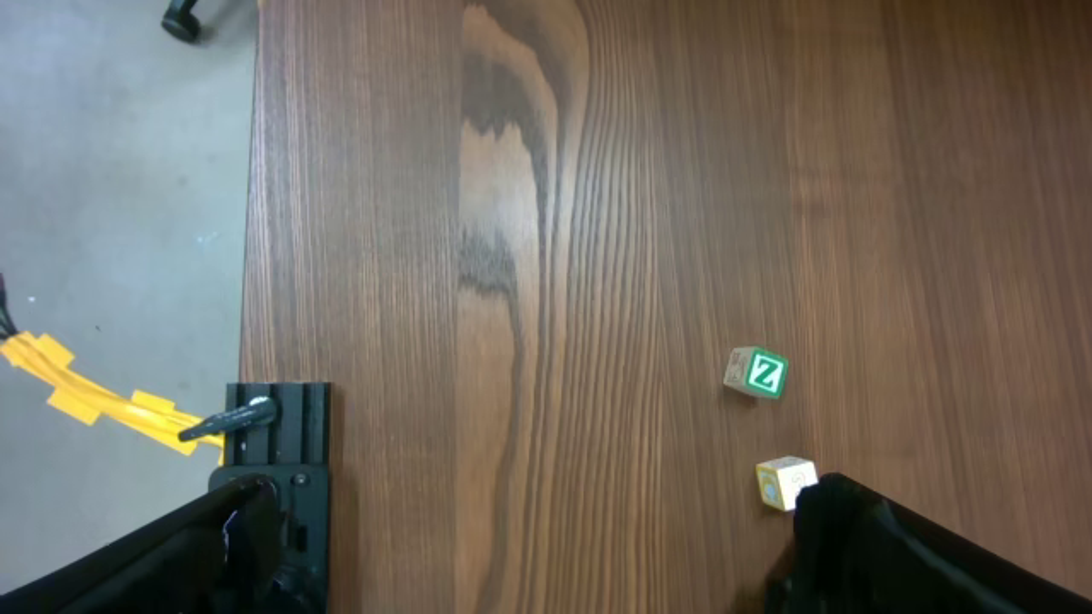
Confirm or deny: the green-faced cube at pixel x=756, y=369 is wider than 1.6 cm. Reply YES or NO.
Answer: YES
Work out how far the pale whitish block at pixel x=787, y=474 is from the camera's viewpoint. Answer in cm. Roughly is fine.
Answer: 40
